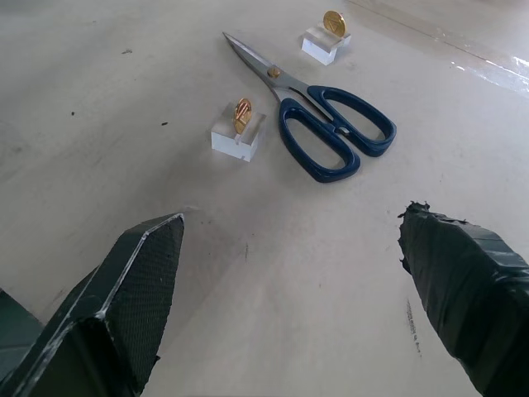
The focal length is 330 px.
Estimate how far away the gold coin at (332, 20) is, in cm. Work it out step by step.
Physical span ≈ 2.3 cm
Opposite edges: (324, 15), (345, 29)
Span in the image = sqrt((345 - 324)^2 + (29 - 15)^2) = 25 px
Depth = focal length * physical span / span in the image = 330 * 2.3 / 25 = 30.4 cm
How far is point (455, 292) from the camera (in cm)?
7.3
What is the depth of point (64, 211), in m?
0.18
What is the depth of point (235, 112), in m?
0.21
